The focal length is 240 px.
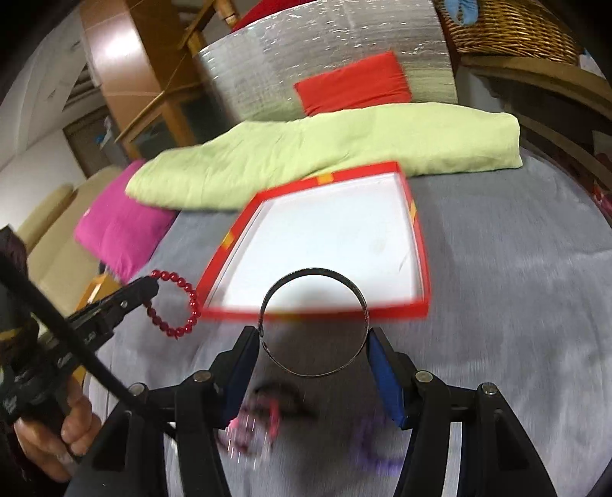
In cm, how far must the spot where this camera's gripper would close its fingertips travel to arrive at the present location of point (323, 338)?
8.2

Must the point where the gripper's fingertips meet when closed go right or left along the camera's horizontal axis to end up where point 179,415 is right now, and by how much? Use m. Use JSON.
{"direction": "left", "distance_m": 0.042}

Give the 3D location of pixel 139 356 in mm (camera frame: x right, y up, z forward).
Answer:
(-256, -131, 266)

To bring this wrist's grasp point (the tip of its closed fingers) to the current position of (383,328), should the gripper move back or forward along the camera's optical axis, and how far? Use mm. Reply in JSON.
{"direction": "forward", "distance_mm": 64}

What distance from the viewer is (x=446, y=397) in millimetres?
63

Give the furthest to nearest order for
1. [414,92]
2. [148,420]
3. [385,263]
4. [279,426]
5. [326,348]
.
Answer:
[414,92] > [385,263] > [326,348] > [279,426] > [148,420]

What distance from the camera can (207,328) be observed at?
0.266 meters

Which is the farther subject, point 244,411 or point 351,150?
point 351,150

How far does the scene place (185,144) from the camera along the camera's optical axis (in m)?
0.774

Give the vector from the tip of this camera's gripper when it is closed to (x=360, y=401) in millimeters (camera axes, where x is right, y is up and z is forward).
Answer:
(37, -64, 27)

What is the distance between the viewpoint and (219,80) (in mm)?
717

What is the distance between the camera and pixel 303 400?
0.171m

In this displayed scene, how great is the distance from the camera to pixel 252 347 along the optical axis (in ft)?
0.349

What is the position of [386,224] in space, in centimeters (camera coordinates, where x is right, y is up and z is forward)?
(9.5, 5.6, 27.7)

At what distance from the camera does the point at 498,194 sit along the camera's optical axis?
257 mm

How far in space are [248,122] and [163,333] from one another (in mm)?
691

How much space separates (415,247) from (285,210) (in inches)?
9.09

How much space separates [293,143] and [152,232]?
1.363 feet

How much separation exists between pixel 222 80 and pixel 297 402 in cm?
113.8

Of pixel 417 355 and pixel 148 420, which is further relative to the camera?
pixel 417 355

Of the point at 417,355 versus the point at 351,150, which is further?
the point at 351,150

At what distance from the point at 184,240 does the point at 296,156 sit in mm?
297

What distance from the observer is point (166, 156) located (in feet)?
1.599

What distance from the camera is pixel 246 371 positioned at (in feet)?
0.307

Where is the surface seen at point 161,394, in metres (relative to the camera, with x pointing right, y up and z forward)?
(-0.056, -0.047, 0.066)

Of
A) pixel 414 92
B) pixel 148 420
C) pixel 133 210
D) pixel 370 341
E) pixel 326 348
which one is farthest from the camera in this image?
pixel 414 92

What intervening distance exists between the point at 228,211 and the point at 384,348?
465mm
